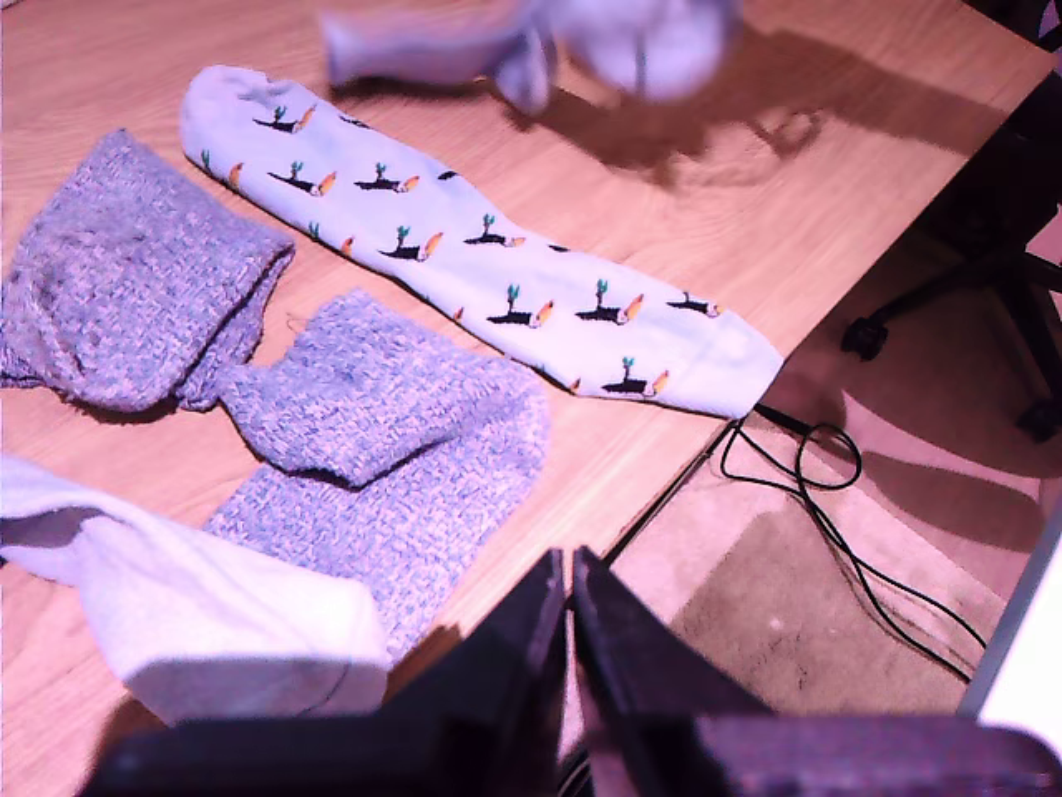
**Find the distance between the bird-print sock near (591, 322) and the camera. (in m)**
0.34

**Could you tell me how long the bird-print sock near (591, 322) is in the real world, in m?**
0.30

